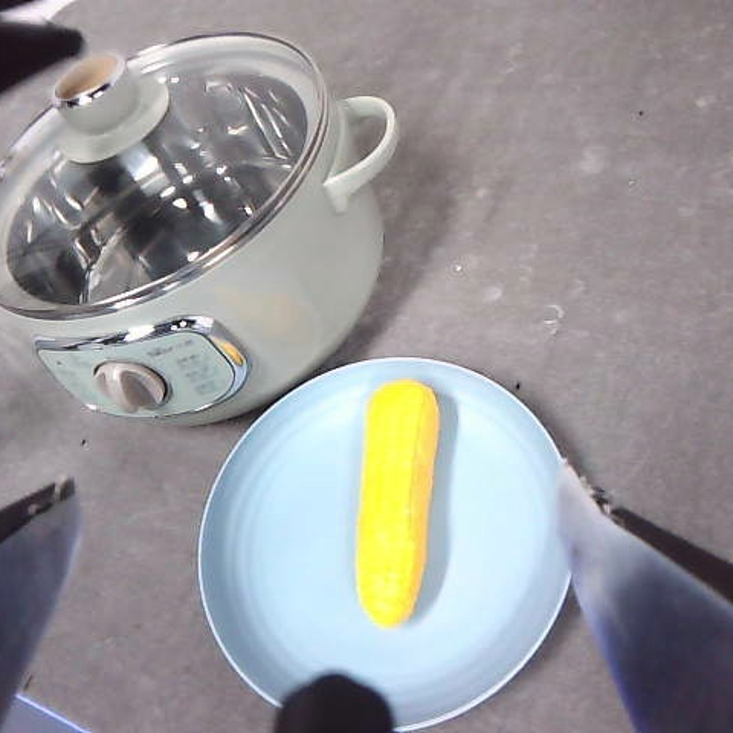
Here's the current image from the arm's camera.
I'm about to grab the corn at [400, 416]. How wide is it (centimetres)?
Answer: Approx. 3.4 centimetres
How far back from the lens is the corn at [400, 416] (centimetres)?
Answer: Approx. 36.9 centimetres
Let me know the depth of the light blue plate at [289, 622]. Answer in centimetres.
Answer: Approx. 35.9 centimetres
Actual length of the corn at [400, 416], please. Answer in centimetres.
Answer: Approx. 12.9 centimetres
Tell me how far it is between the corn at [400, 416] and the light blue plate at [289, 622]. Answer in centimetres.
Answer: Approx. 12.2 centimetres
